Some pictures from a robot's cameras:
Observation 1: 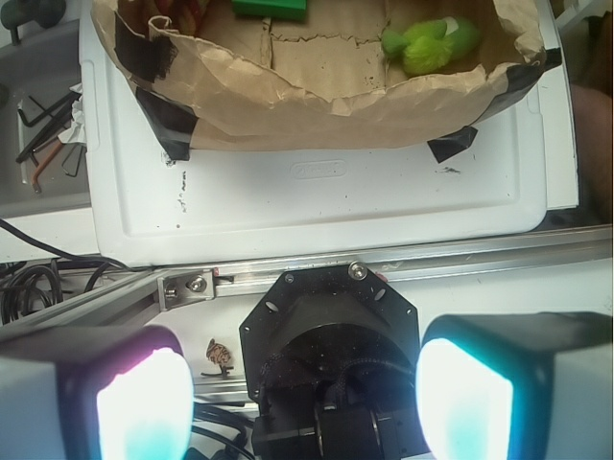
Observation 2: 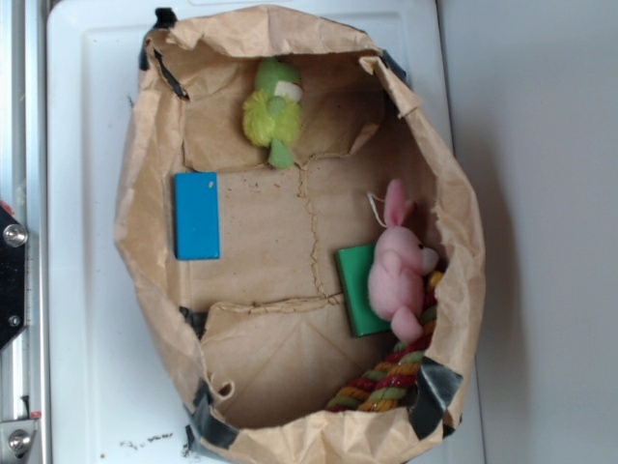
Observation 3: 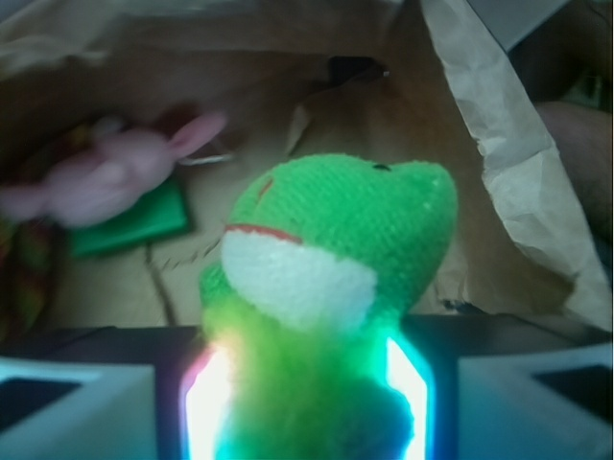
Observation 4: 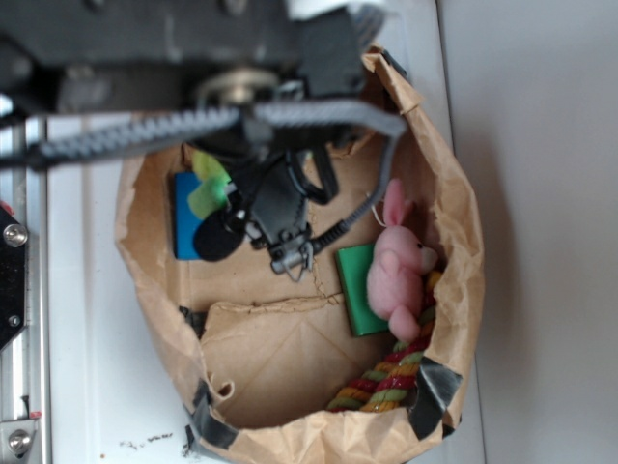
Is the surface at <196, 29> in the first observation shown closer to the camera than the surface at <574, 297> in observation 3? No
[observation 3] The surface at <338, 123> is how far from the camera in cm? Approximately 20.0 centimeters
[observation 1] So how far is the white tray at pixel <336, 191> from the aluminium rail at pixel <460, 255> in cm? Approximately 12.7 centimeters
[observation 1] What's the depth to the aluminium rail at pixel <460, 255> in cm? Approximately 28.2 centimeters
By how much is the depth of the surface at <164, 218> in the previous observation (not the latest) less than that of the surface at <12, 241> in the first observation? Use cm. 11.8 centimeters
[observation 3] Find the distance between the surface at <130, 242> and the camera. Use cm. Approximately 17.9 centimeters
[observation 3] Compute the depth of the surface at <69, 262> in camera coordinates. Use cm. Approximately 18.9 centimeters
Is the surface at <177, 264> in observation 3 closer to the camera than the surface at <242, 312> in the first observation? Yes
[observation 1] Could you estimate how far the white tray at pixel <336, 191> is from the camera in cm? Approximately 28.5 centimeters
